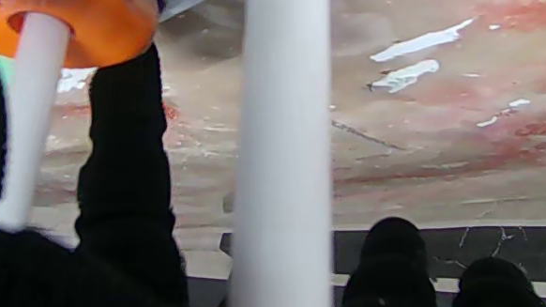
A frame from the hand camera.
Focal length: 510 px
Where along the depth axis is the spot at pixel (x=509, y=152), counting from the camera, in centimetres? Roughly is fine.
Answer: In camera coordinates, the spot at pixel (x=509, y=152) has a depth of 36 centimetres.
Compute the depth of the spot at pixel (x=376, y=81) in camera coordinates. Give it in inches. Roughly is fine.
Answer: The z-distance from the camera to the spot at pixel (x=376, y=81) is 9 inches.
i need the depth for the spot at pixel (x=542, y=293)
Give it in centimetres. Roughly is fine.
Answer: In camera coordinates, the spot at pixel (x=542, y=293) has a depth of 48 centimetres.
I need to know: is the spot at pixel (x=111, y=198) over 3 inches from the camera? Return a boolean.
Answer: true
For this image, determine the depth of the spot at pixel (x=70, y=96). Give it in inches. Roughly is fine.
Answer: The spot at pixel (x=70, y=96) appears at a camera distance of 9 inches.
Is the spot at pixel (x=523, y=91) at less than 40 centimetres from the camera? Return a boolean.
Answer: true
